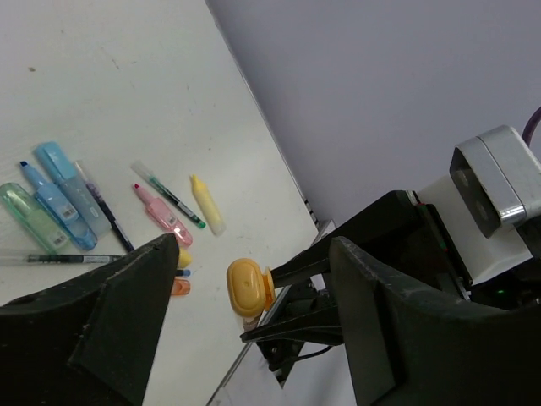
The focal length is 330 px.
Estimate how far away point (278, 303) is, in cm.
62.2
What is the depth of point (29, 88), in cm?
37.0
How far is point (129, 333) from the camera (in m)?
0.102
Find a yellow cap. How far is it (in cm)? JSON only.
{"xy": [250, 288], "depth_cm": 14.5}
